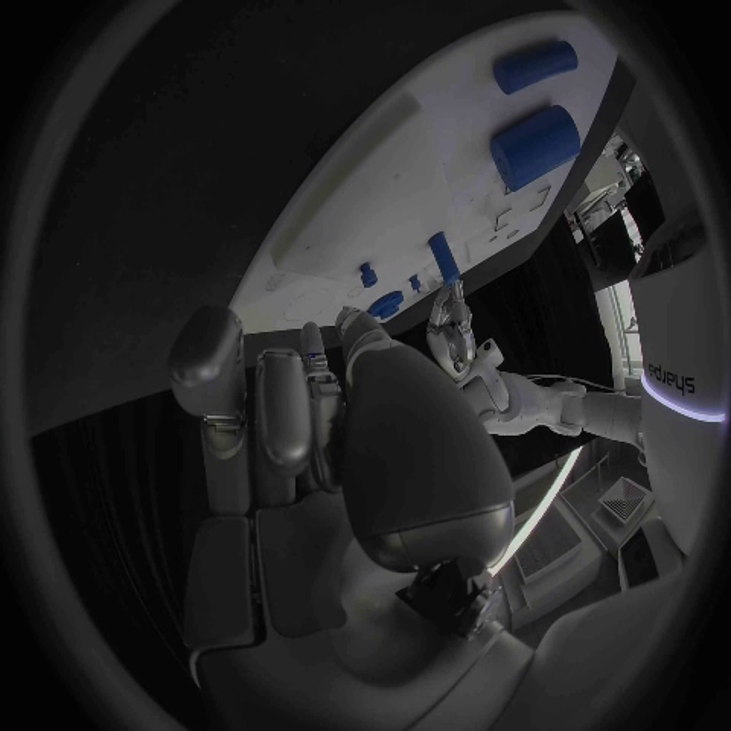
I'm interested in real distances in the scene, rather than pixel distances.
**Question:** Find the distance between point 335,139 and point 305,242. Reply in plain English.
**Answer:** About 2.0 inches.

**Question:** Tell me if point 293,245 is nearer to the camera than 2 inches.
**Answer:** No.

**Question:** Depth reading at point 305,242? Reply in plain English.
**Answer:** Around 4.3 inches.

**Question:** Find the depth of point 395,188. Reply in plain English.
**Answer:** I'd say 3.9 inches.

